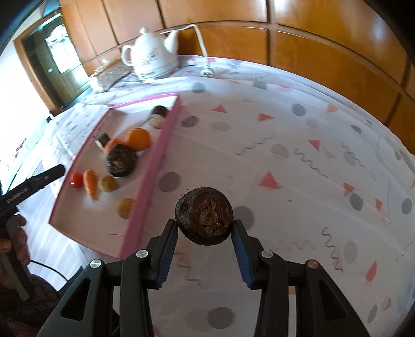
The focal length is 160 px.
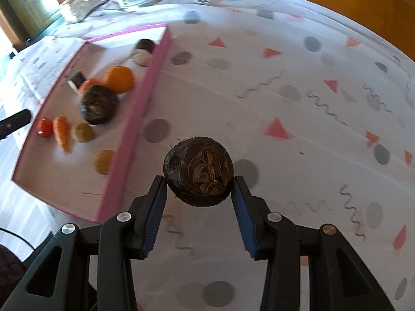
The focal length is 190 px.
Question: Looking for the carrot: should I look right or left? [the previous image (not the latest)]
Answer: left

